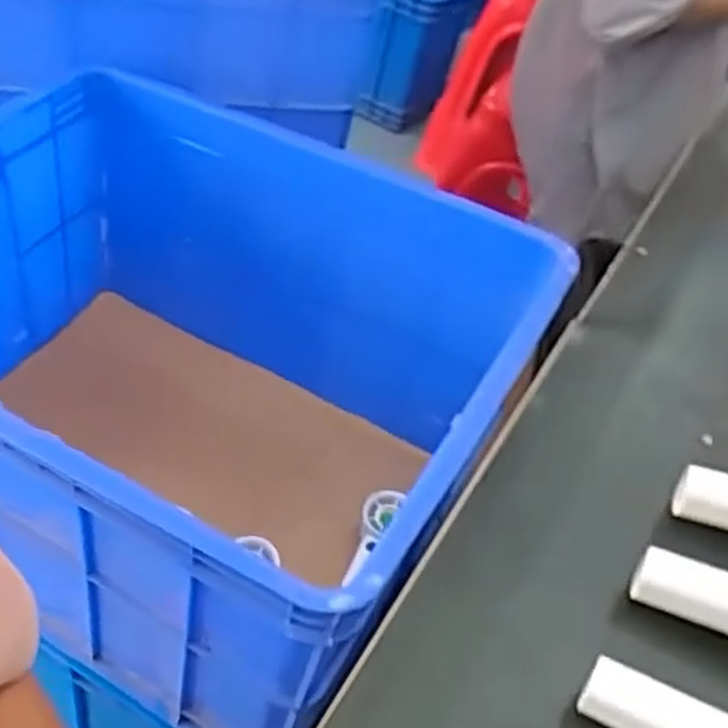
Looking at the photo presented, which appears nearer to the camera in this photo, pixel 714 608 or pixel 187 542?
pixel 714 608

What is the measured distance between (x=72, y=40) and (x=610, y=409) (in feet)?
2.43

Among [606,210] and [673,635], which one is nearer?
[673,635]

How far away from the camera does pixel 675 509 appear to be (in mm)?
548

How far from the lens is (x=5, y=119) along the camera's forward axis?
87.7cm

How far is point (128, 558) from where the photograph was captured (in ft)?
1.99

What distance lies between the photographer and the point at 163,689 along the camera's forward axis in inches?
29.82

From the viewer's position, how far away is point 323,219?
38.83 inches

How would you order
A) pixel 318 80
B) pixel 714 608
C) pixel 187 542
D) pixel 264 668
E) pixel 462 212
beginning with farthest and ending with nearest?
pixel 318 80, pixel 462 212, pixel 264 668, pixel 187 542, pixel 714 608

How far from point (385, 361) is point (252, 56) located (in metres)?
0.41

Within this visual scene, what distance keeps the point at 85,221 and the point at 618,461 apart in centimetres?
76.9

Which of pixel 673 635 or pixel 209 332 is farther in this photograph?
pixel 209 332

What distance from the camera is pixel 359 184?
0.93 meters

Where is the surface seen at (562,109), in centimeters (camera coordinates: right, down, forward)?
(30.1, -40.5, 147.8)

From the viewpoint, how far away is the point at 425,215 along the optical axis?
909 mm

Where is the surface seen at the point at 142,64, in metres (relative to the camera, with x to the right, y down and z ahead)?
(-0.277, -0.365, 1.013)

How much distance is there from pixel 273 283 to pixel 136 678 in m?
0.52

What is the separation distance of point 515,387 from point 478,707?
0.954 feet

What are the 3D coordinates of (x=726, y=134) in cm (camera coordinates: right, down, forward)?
(38.6, -25.0, 105.2)

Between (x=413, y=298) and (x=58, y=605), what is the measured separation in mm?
513

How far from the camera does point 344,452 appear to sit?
1.06m

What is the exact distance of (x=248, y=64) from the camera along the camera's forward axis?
1053 mm

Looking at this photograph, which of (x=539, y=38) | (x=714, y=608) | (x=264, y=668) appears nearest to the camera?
(x=714, y=608)
